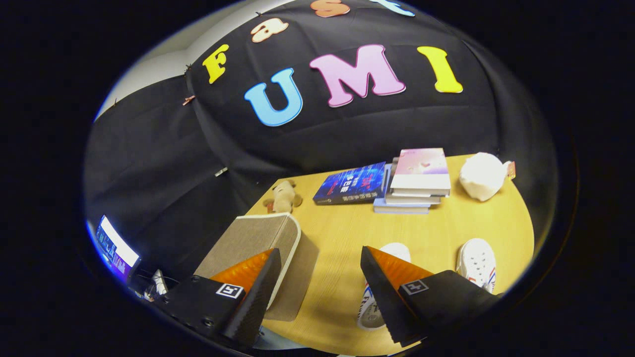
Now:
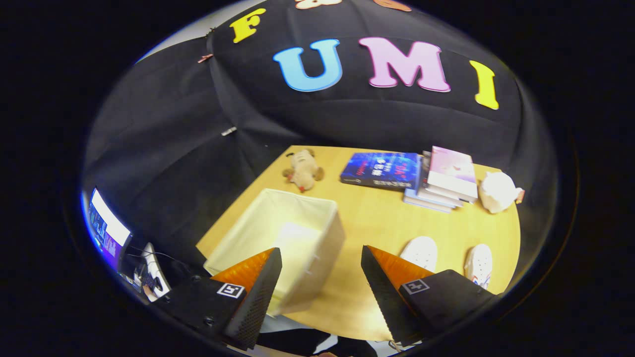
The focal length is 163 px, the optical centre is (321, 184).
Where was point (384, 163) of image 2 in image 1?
[352, 179]
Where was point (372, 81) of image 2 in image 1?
[330, 102]
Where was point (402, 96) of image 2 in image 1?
[361, 109]
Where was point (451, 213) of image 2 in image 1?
[430, 213]
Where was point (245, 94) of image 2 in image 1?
[229, 135]
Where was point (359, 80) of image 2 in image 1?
[319, 104]
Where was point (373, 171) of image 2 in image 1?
[341, 189]
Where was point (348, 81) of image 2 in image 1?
[310, 107]
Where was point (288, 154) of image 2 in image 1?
[274, 188]
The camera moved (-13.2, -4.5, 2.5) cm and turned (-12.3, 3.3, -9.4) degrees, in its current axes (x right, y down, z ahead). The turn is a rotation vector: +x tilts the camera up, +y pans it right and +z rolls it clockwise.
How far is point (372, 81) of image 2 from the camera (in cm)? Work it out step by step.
In image 1: (330, 102)
Lens distortion: too large to triangulate
Depth ≈ 53.7 cm
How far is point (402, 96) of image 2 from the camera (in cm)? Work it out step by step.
In image 1: (361, 109)
Lens distortion: too large to triangulate
Depth ≈ 53.5 cm
